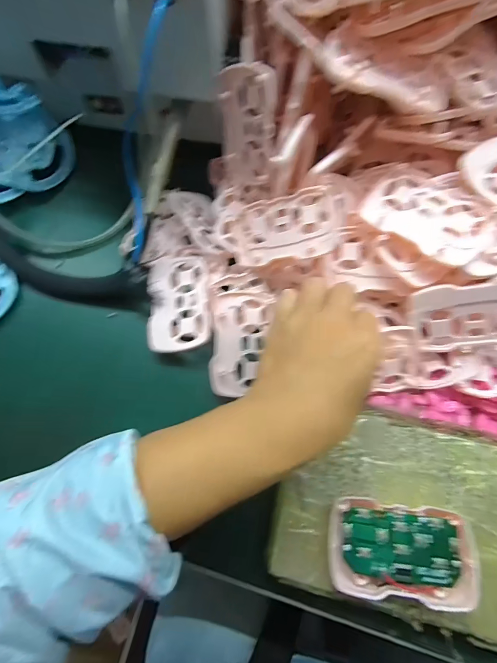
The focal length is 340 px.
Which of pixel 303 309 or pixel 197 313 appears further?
pixel 197 313

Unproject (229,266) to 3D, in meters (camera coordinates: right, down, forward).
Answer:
(-0.019, -0.063, 0.317)

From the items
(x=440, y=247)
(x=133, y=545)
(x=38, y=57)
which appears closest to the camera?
(x=133, y=545)

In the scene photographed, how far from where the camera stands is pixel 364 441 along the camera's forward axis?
10.31 inches

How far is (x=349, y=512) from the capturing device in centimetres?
23.4

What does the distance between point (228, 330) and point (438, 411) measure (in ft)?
0.614

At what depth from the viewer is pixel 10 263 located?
1.094 ft

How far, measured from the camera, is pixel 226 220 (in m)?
0.307

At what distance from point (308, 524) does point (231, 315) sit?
16.6 centimetres

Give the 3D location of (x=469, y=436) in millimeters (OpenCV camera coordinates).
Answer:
(169, 80, 272)

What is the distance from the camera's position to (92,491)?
0.525 feet

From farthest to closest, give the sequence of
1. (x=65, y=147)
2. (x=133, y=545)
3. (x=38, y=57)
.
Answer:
(x=65, y=147)
(x=38, y=57)
(x=133, y=545)

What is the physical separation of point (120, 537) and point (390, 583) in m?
0.178

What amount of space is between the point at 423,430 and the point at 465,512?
59mm

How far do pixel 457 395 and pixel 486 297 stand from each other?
8.5 centimetres

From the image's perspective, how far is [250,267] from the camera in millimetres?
289

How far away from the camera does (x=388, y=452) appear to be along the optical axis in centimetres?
26.1

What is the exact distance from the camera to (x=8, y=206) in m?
0.339

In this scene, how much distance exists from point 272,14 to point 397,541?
0.369m

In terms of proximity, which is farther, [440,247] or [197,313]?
[197,313]

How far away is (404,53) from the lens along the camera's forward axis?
0.242 meters

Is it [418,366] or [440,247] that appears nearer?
[440,247]

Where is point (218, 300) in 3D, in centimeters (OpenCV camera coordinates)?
(-2.7, -2.8, 29.0)
